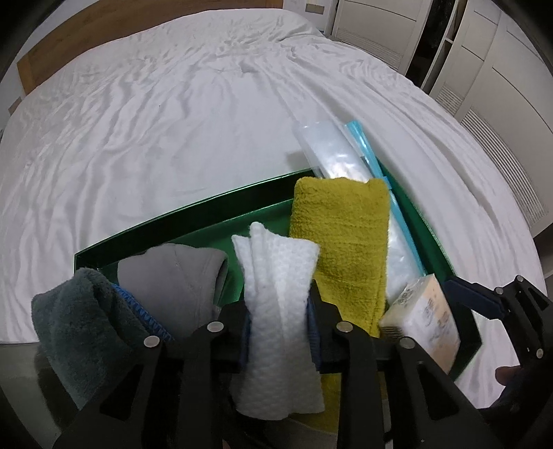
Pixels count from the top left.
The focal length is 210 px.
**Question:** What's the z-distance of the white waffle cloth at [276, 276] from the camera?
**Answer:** 112 mm.

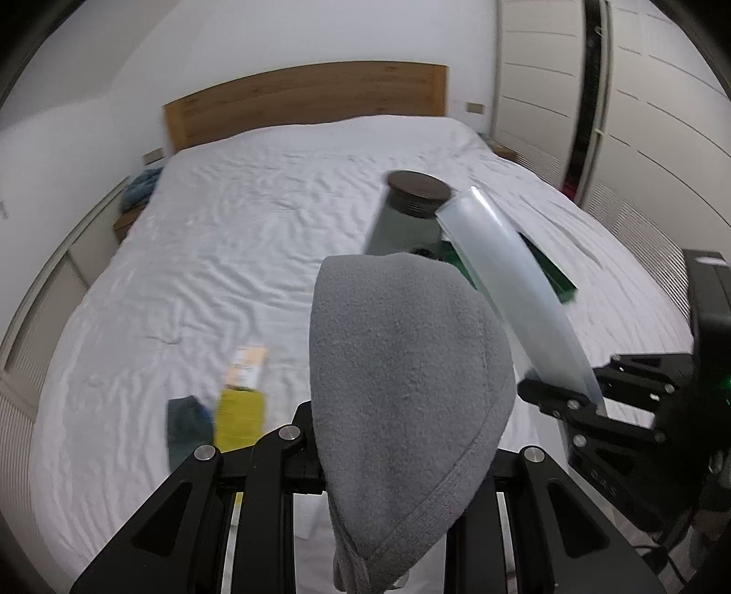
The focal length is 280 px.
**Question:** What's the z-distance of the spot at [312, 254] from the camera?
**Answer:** 563 mm.

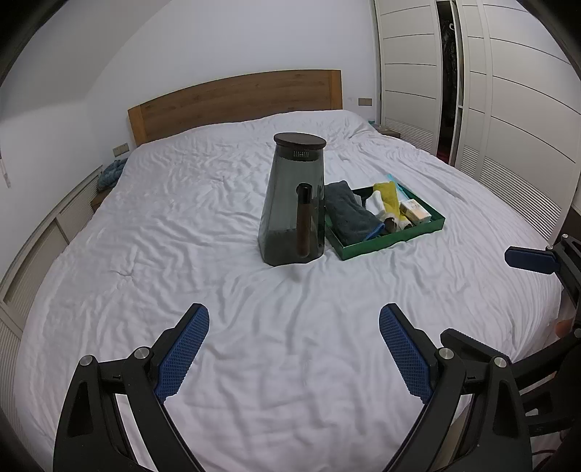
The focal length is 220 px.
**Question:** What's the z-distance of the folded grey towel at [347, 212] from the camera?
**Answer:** 465 mm.

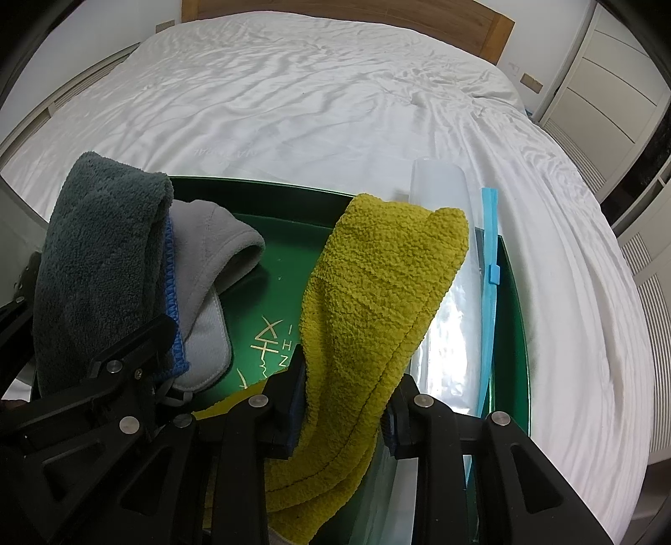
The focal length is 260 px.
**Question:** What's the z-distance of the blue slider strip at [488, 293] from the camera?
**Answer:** 138 mm.

